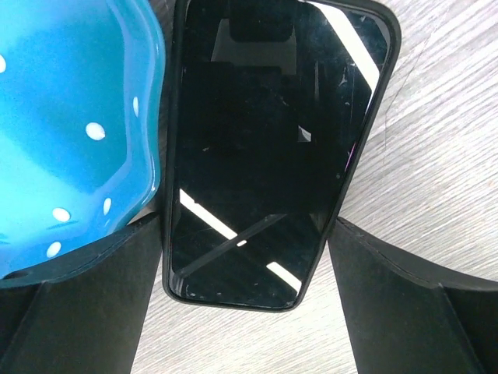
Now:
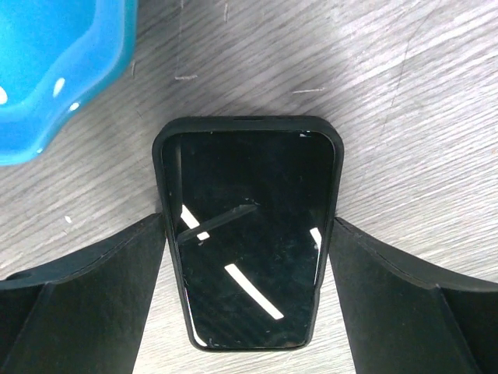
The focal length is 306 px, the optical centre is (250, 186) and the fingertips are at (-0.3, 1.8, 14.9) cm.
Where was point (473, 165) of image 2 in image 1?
[472, 198]
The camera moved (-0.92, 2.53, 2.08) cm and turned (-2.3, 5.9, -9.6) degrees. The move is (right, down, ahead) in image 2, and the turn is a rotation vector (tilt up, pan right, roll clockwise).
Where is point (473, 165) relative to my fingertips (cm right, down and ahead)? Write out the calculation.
In image 1: (472, 198)
Lens distortion: small
Corrected for the turn = (472, 198) rotated by (2.3, -5.9, 9.6) degrees = (423, 217)
Disparity in y = 217 − 165 = 52 px
Pixels from centre = 217 − 186 = 31 px
Depth = (focal length × move down − pixels from centre × move ahead) ÷ disparity = (306 × 2.53 − 31 × 2.08) ÷ 52 = (774.18 − 64.48) ÷ 52 = 709.7 ÷ 52 = 13.6 cm
Right of the camera ≈ 10.1 cm
Down from the camera ≈ -1.0 cm
Offset = (right, down, depth) − fingertips = (10.1, -1.0, 13.6) − (-0.3, 1.8, 14.9) = (10.4, -2.8, -1.3) cm
Would closing now pinch that exact spot? no
